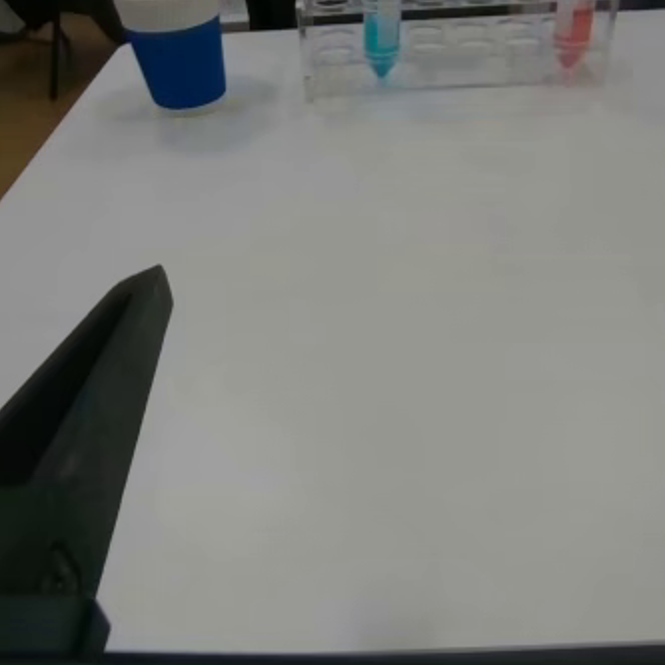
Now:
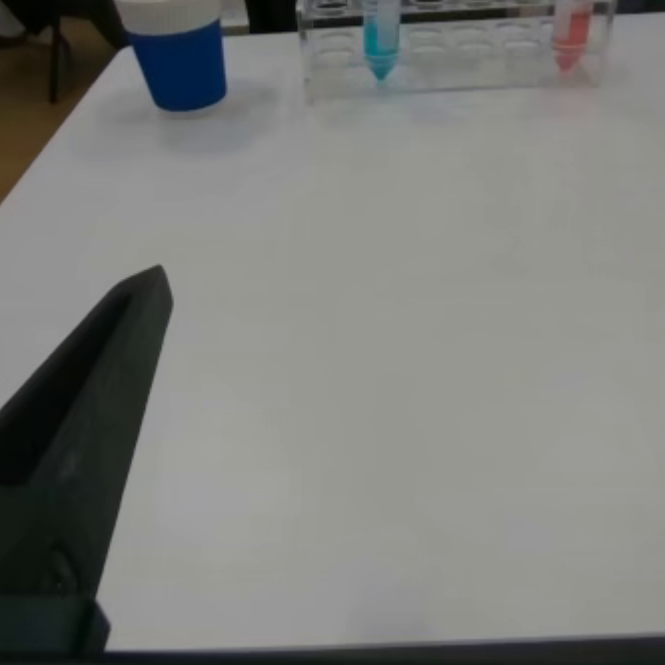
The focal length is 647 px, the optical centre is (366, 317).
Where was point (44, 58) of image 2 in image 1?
[45, 55]
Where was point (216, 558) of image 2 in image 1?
[215, 561]
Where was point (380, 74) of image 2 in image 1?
[380, 72]
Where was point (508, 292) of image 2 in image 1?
[510, 292]
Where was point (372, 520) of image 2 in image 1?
[372, 522]
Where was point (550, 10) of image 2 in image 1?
[552, 7]
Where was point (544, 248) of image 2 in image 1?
[546, 247]
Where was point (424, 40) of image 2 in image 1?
[425, 38]
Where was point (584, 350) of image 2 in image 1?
[586, 351]
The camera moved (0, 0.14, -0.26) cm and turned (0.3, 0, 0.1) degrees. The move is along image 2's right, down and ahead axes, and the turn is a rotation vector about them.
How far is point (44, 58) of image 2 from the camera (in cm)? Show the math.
Same point in image 1: (45, 55)
Lens distortion: small
Corrected for the turn = (45, 55) rotated by (-0.3, 0, -0.1) degrees = (45, 59)
Parallax in x = 45 - 44 = 1 px, too small to triangulate
Depth by eye ≈ 260.7 cm
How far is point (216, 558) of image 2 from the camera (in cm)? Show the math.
Same point in image 1: (215, 561)
Lens distortion: small
Corrected for the turn = (215, 561) rotated by (-0.3, 0, -0.1) degrees = (215, 565)
Parallax in y = 565 - 558 = 7 px, too small to triangulate
Depth by eye ≈ 23.8 cm
